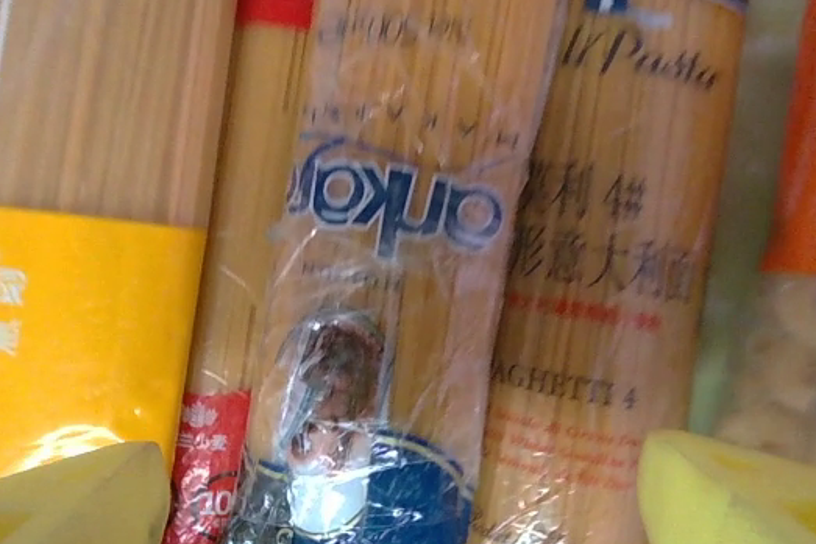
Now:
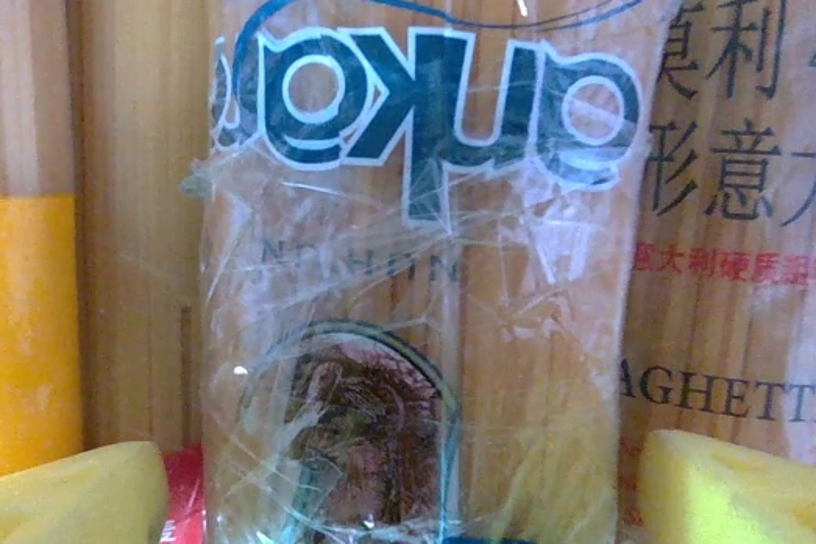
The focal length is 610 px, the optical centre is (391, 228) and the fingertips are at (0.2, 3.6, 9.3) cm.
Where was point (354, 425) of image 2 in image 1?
[337, 363]
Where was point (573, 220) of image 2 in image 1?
[460, 266]
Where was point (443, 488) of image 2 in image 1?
[380, 402]
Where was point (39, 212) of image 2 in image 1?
[190, 237]
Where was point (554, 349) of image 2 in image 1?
[446, 334]
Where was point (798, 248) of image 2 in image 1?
[596, 301]
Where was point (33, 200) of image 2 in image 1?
[188, 229]
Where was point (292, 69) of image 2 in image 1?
[329, 178]
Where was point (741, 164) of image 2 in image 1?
[566, 251]
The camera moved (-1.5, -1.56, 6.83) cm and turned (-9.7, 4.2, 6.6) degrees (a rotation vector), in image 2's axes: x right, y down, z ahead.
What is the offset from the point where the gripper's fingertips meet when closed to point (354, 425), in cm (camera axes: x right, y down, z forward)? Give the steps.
Same point in image 1: (337, 363)
Lens distortion: small
Without the rotation = (337, 363) rotated by (9.7, -4.2, -6.6) degrees = (303, 266)
Shift in y = 266 − 425 = -159 px
Pixels from centre = 266 − 228 = 38 px
Depth = (focal length × move down − pixels from centre × move ahead) ÷ shift = (610 × (-1.56) − 38 × 6.83) ÷ (-159) = (-951.6 − 259.54) ÷ (-159) = -1211.14 ÷ (-159) = 7.6 cm
Right of the camera = (x − centre x) × depth ÷ focal length = (354 − 391) × 7.6 ÷ 610 = -0.5 cm
Down from the camera = (y − centre y) × depth ÷ focal length = (425 − 228) × 7.6 ÷ 610 = 2.5 cm
From the fingertips = (right, down, depth) − fingertips = (-0.5, 2.5, 7.6) − (0.2, 3.6, 9.3) = (-0.7, -1.1, -1.7) cm
Would the fingertips close on that exact spot? maybe
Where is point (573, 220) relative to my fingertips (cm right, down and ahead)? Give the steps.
Same point in image 1: (460, 266)
Lens distortion: small
Without the rotation = (460, 266) rotated by (9.7, -4.2, -6.6) degrees = (413, 157)
Shift in x = 413 − 573 = -160 px
Pixels from centre = 413 − 391 = 22 px
Depth = (focal length × move right − pixels from centre × move ahead) ÷ shift = (610 × (-1.5) − 22 × 6.83) ÷ (-160) = (-915 − 150.26) ÷ (-160) = -1065.26 ÷ (-160) = 6.7 cm
Right of the camera = (x − centre x) × depth ÷ focal length = (573 − 391) × 6.7 ÷ 610 = 2.0 cm
Down from the camera = (y − centre y) × depth ÷ focal length = (220 − 228) × 6.7 ÷ 610 = -0.1 cm
From the fingertips = (right, down, depth) − fingertips = (2.0, -0.1, 6.7) − (0.2, 3.6, 9.3) = (1.8, -3.7, -2.6) cm
Would the fingertips close on that exact spot? no
